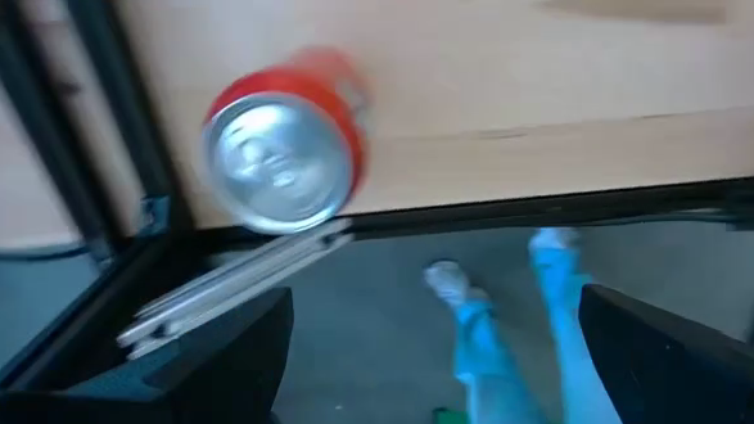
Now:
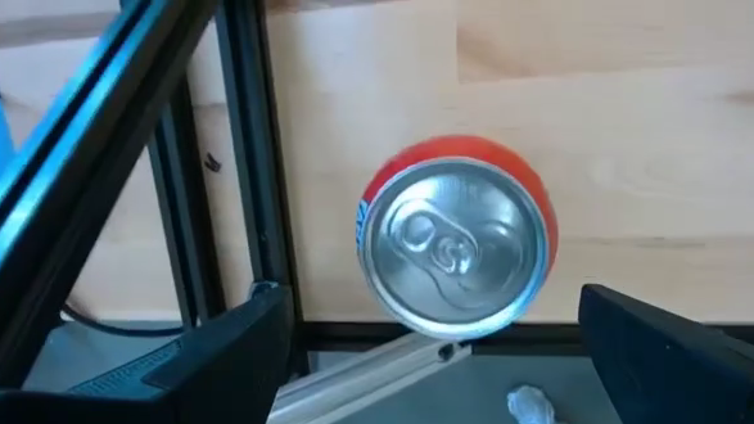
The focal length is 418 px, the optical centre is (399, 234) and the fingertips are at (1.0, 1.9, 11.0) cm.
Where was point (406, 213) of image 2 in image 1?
[237, 142]
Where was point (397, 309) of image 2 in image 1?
[246, 216]
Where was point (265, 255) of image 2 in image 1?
[145, 173]
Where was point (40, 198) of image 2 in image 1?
out of view
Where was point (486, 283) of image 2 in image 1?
[309, 189]
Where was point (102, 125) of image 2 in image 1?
out of view
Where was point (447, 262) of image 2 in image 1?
[275, 177]
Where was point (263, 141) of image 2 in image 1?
[119, 61]
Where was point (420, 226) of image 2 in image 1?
[250, 151]
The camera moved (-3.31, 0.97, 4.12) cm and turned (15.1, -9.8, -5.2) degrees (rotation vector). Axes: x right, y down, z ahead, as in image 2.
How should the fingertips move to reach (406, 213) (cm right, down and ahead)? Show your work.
Match in image 1: (237, 142)
Lens distortion: small
Without the rotation = (237, 142) rotated by (-15.1, 9.8, 5.2) degrees = (321, 245)
Parallax in x = 321 - 406 = -85 px
Pixels from centre = 321 - 399 = -78 px
Depth = (focal length * move right - pixels from centre * move ahead) / parallax = (418 * (-3.31) - (-78) * 4.12) / (-85) = (-1383.58 - (-321.36)) / (-85) = -1062.22 / (-85) = 12.5 cm
Right of the camera = (x - centre x) * depth / focal length = (406 - 399) * 12.5 / 418 = 0.2 cm
Down from the camera = (y - centre y) * depth / focal length = (213 - 234) * 12.5 / 418 = -0.6 cm
Offset = (right, down, depth) - fingertips = (0.2, -0.6, 12.5) - (1.0, 1.9, 11.0) = (-0.8, -2.5, 1.5) cm
If I closed now, would that point be between the fingertips? no
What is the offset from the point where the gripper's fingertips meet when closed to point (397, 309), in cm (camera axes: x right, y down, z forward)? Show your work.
Match in image 1: (246, 216)
Lens distortion: small
Without the rotation = (246, 216) rotated by (-15.1, 9.8, 5.2) degrees = (318, 316)
Parallax in x = 318 - 397 = -79 px
Pixels from centre = 318 - 399 = -81 px
Depth = (focal length * move right - pixels from centre * move ahead) / parallax = (418 * (-3.31) - (-81) * 4.12) / (-79) = (-1383.58 - (-333.72)) / (-79) = -1049.86 / (-79) = 13.3 cm
Right of the camera = (x - centre x) * depth / focal length = (397 - 399) * 13.3 / 418 = -0.1 cm
Down from the camera = (y - centre y) * depth / focal length = (309 - 234) * 13.3 / 418 = 2.4 cm
Offset = (right, down, depth) - fingertips = (-0.1, 2.4, 13.3) - (1.0, 1.9, 11.0) = (-1.1, 0.5, 2.3) cm
If I closed now, would that point be between the fingertips? no
